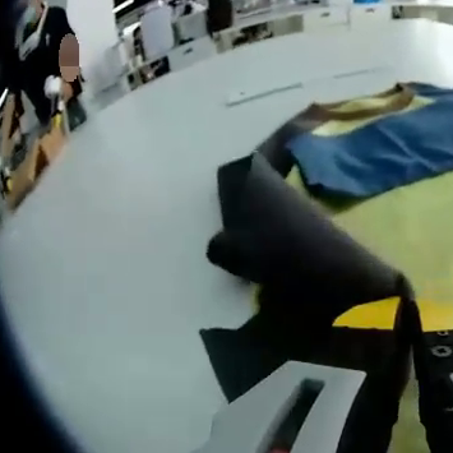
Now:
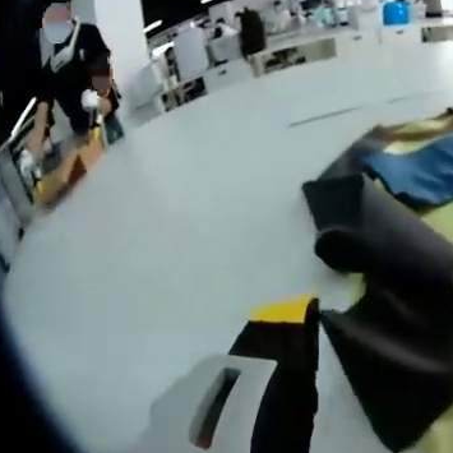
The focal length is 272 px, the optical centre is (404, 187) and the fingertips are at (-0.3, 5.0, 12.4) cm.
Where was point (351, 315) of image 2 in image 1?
[242, 336]
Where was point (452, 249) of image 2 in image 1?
[358, 251]
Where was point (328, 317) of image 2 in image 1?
[213, 336]
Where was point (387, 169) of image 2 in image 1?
[308, 153]
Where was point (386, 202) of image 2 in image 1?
[281, 196]
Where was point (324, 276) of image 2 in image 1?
[227, 284]
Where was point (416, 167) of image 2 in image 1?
[343, 152]
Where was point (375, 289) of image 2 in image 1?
[269, 305]
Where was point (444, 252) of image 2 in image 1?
[347, 255]
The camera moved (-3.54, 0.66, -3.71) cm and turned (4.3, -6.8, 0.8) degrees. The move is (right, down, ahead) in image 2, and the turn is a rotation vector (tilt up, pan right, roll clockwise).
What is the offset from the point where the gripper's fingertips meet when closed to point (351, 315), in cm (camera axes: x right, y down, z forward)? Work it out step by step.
Match in image 1: (242, 336)
Lens distortion: too large to triangulate
Estimated depth ≈ 15.2 cm
Right of the camera ≈ -3.3 cm
Down from the camera ≈ 8.0 cm
From the fingertips = (right, down, depth) - fingertips = (-3.3, 8.0, 15.2) - (-0.3, 5.0, 12.4) = (-3.0, 3.0, 2.8) cm
Is that point where the fingertips would close? no
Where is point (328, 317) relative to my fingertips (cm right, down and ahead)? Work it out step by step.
Match in image 1: (213, 336)
Lens distortion: too large to triangulate
Estimated depth ≈ 14.3 cm
Right of the camera ≈ -4.5 cm
Down from the camera ≈ 7.7 cm
From the fingertips = (right, down, depth) - fingertips = (-4.5, 7.7, 14.3) - (-0.3, 5.0, 12.4) = (-4.2, 2.7, 1.9) cm
Is that point where the fingertips would close? no
